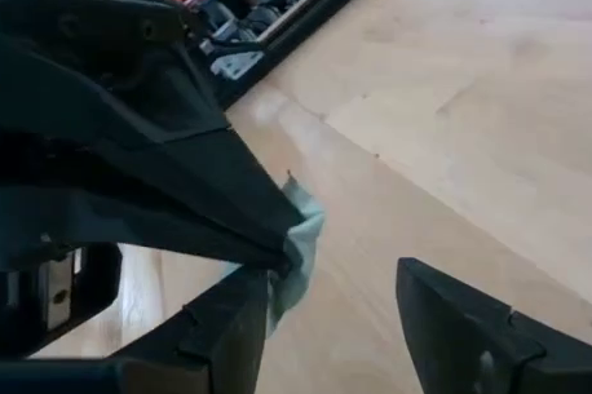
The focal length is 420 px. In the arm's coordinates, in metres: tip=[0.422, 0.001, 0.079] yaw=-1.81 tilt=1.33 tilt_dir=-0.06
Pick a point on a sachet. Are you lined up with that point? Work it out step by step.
Sachet: at (304, 247)
Spot straight below the gripper: (329, 274)
Error right in the picture: about 0.001 m
Error up in the picture: about -0.001 m
Picture right, in the arm's axes = (cos(yaw), sin(yaw)) = (cos(-1.81), sin(-1.81)) = (-0.237, -0.972)
Picture up, in the arm's axes = (-sin(yaw), cos(yaw)) = (0.972, -0.237)
Move = error right * picture right + error up * picture up = 0.001 * (-0.237, -0.972) + (-0.001) * (0.972, -0.237) = (-0.001, -0.001) m
Target = tip + move = (0.422, 0.001) + (-0.001, -0.001) = (0.421, 0.000) m
Length of the move = sqrt((-0.001)^2 + (-0.001)^2) = 0.001 m
Lined up (within 0.02 m)? 0.001 < 0.02, so yes
